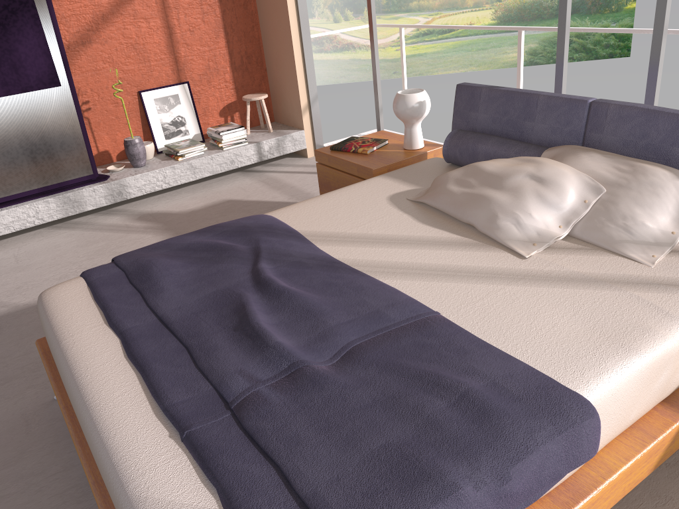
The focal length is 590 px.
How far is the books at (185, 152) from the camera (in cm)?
514.1
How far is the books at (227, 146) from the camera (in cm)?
533.2
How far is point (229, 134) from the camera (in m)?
5.27
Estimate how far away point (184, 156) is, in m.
5.15
